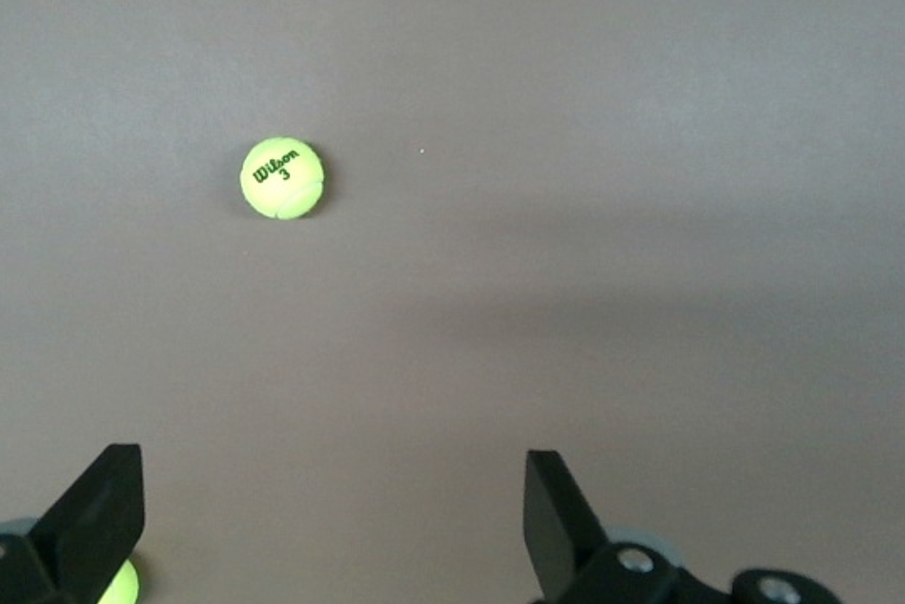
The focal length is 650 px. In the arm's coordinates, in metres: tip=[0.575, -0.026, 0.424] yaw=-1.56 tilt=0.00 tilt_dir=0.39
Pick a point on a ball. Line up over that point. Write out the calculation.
Ball: pixel (280, 178)
Going straight down, the gripper lands at: (365, 269)
Error right in the picture ≈ -0.065 m
Error up in the picture ≈ 0.082 m
Picture right, in the arm's axes = (cos(yaw), sin(yaw)) = (cos(-1.56), sin(-1.56)) = (0.011, -1.000)
Picture up, in the arm's axes = (-sin(yaw), cos(yaw)) = (1.000, 0.011)
Move = error right * picture right + error up * picture up = -0.065 * (0.011, -1.000) + 0.082 * (1.000, 0.011) = (0.081, 0.066) m
New position = tip + move = (0.575, -0.026) + (0.081, 0.066) = (0.656, 0.040) m
Length of the move = sqrt(0.081^2 + 0.066^2) = 0.104 m
Lined up to begin with (within 0.02 m)? 0.104 >= 0.02, so no
